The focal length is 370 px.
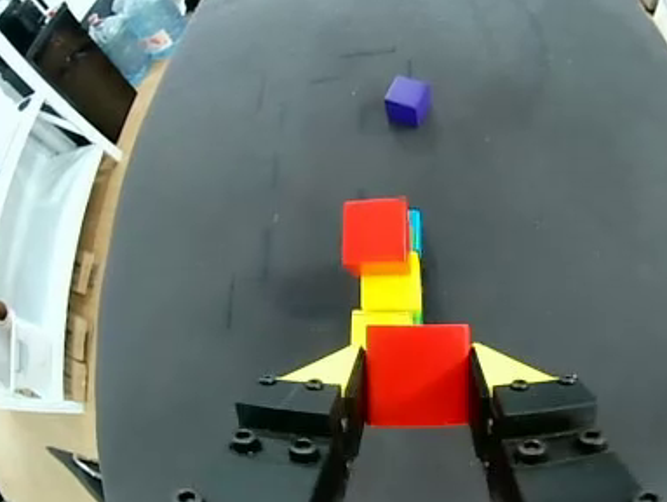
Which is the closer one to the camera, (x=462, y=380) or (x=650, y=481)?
(x=462, y=380)

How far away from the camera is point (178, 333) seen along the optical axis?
32.0cm

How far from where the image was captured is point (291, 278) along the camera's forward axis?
306mm

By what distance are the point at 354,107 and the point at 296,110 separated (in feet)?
0.20

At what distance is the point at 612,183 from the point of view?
0.821 ft

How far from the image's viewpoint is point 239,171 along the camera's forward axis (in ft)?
1.15

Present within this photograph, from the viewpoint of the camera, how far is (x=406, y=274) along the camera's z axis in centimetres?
18.7

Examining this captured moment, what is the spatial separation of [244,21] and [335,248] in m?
0.36

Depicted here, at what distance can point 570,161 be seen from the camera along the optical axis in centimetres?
26.7

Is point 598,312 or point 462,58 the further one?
point 462,58

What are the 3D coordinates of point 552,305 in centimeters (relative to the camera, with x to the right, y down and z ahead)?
(16.4, 4.6, 24.2)

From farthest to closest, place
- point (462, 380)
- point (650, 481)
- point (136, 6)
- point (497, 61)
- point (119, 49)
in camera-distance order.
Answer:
point (119, 49) > point (136, 6) > point (497, 61) > point (650, 481) > point (462, 380)

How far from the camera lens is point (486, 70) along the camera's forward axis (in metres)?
0.31

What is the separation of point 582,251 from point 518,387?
228 millimetres

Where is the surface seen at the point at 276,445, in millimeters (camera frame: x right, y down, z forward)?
(-15, 45, 76)

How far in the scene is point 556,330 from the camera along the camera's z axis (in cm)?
23.7

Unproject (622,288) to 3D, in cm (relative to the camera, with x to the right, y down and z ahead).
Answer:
(22.7, 3.8, 22.7)

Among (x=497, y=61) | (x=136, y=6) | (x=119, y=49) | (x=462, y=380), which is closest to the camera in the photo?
(x=462, y=380)

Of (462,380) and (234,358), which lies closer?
(462,380)

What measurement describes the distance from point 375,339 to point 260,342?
20.7 centimetres

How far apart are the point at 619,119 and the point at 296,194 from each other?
32.5 cm

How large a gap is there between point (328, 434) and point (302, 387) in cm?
1.7

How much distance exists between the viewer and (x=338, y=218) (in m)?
0.31
